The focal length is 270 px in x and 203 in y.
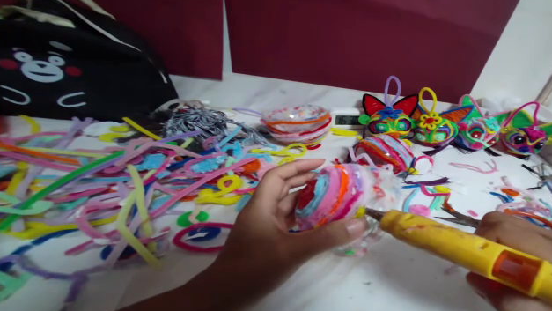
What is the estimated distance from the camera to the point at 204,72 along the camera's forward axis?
0.60m

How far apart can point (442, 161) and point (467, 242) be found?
391mm

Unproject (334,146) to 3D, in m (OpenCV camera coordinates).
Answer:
(0.103, -0.022, 0.501)

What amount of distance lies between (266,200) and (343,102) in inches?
16.81

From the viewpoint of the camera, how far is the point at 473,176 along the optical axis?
385mm

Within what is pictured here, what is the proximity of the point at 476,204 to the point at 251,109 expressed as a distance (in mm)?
504

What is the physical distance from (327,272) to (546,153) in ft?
1.86

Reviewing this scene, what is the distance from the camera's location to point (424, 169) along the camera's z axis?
1.295 ft

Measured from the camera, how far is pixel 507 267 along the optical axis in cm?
10.1

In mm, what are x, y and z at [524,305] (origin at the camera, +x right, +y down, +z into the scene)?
(117, 99, 99)

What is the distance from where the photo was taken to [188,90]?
0.66 m

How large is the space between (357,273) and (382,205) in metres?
0.13

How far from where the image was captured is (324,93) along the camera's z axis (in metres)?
0.58

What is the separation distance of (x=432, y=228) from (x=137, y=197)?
29.6 cm

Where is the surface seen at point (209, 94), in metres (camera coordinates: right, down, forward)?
(-0.122, -0.168, 0.670)

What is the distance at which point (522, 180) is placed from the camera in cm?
36.8

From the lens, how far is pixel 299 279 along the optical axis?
26.1cm

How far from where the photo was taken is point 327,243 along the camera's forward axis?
17.0cm
